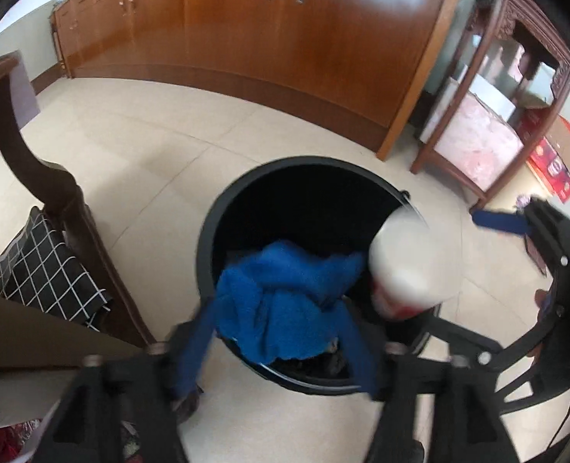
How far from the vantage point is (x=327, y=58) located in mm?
514

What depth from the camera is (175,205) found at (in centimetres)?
49.5

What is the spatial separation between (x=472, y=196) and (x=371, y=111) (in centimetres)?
54.4

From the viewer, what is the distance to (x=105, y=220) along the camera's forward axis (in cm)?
44.8

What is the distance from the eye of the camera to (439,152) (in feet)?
1.971

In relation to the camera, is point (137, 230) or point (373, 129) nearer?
point (137, 230)

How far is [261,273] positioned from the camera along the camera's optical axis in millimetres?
138

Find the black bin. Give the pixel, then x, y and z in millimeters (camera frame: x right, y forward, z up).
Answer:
(219, 211), at (-61, 214, 19)

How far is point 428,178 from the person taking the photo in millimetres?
690

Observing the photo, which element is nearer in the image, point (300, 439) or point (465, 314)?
point (300, 439)

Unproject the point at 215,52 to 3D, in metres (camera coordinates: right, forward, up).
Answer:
(-0.229, 0.619, 0.628)

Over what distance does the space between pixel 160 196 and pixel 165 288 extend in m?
0.230

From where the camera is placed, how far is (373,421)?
1.034ft

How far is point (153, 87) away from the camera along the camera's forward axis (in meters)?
0.800

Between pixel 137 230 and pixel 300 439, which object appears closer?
pixel 300 439

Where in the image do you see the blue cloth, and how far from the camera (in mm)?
[281, 296], 131 mm

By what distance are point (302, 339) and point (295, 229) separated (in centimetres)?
24.2

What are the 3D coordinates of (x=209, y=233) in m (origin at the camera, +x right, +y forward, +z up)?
(-0.067, 0.202, -0.002)

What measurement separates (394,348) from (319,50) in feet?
2.272
